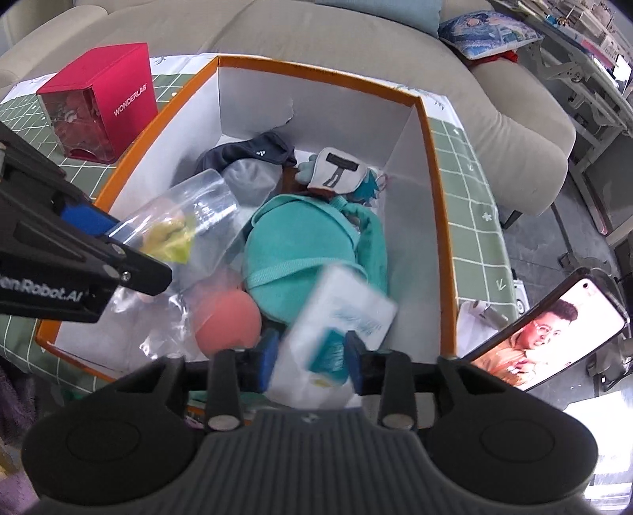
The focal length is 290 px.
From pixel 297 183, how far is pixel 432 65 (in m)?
0.60

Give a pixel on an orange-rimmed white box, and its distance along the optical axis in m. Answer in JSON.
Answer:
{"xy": [435, 166], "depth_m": 0.190}

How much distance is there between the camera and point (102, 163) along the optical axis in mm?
282

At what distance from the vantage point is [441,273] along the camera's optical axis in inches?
6.30

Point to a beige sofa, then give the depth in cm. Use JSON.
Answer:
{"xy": [356, 52], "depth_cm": 51.4}

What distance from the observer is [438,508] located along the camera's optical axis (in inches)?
1.33

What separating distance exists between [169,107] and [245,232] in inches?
4.65

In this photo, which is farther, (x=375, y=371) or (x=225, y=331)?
(x=225, y=331)

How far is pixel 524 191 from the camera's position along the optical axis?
67.0 centimetres

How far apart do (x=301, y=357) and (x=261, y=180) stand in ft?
0.50

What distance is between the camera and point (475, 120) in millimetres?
549

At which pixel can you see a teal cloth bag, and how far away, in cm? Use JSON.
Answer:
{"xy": [301, 246], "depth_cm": 21.4}

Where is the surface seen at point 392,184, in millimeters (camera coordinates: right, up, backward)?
(83, 84, -287)

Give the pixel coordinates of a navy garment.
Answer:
(257, 153)

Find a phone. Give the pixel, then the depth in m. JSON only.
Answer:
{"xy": [550, 337], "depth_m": 0.144}

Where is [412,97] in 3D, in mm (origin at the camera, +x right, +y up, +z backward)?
(98, 165, -243)

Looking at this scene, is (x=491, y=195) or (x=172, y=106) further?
(x=491, y=195)

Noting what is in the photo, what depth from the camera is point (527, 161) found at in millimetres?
596

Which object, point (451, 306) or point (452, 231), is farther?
point (452, 231)

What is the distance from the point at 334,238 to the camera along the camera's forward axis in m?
0.22

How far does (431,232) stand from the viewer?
18.3cm

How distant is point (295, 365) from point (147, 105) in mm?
363

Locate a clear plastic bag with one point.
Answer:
(186,222)
